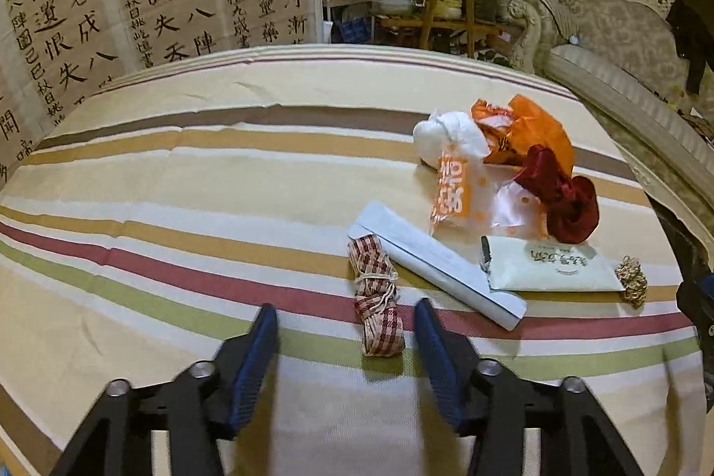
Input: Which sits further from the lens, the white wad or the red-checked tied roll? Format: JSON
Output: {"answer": "white wad"}
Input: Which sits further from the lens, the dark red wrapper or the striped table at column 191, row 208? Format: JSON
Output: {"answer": "striped table"}
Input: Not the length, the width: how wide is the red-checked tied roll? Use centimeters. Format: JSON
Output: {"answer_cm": 1.8}
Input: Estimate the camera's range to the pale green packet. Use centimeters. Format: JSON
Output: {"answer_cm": 12.3}
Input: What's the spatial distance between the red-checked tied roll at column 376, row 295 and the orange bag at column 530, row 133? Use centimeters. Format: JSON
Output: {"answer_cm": 13.5}
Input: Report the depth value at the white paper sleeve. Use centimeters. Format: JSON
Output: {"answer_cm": 13.3}
